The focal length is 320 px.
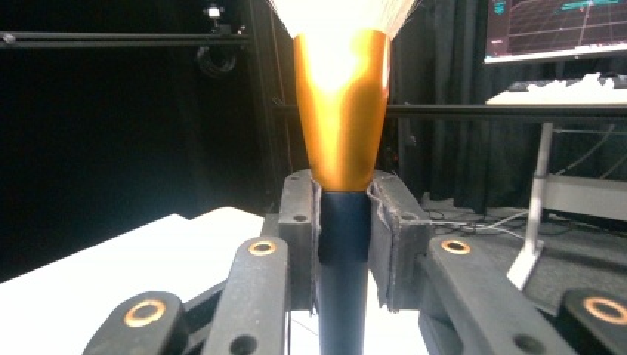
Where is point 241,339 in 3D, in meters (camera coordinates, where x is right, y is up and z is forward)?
(-0.010, -0.023, 0.046)

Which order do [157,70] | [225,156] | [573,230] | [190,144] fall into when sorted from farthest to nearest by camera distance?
[573,230], [225,156], [190,144], [157,70]

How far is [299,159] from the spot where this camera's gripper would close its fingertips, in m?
1.424

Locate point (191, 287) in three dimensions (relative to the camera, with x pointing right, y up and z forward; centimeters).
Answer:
(-13.7, -12.4, 36.1)

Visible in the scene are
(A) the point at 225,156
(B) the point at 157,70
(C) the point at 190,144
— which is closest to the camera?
(B) the point at 157,70

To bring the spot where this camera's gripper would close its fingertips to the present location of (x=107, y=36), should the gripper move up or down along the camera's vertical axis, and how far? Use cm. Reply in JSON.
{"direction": "up", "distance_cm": 41.7}

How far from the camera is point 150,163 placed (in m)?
1.181

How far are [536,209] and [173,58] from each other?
156.4cm

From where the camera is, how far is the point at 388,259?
75 mm

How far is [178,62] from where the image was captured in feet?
3.886

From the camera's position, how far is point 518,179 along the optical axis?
1.776m

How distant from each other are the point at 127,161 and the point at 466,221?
170.7cm

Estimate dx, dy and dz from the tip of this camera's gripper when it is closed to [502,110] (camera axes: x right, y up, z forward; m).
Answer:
(0.480, 0.180, 0.713)

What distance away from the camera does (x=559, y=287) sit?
127.3 cm

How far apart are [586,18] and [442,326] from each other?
1475mm

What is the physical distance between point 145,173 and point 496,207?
1.854 metres

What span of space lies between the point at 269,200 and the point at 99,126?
75.0 centimetres

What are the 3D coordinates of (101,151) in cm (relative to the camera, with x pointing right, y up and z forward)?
(-69.1, 8.4, 104.3)

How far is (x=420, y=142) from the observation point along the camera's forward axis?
1920 mm

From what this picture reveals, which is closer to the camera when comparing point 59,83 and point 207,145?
point 59,83

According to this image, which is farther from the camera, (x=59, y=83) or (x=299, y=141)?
(x=299, y=141)

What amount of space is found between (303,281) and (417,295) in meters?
0.026

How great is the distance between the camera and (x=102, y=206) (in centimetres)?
107.8

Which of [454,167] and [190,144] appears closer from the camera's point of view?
[190,144]

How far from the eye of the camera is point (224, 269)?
38.9 centimetres

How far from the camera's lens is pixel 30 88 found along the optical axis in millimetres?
877

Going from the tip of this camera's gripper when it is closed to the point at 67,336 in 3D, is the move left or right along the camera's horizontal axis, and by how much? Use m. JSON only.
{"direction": "left", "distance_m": 0.243}
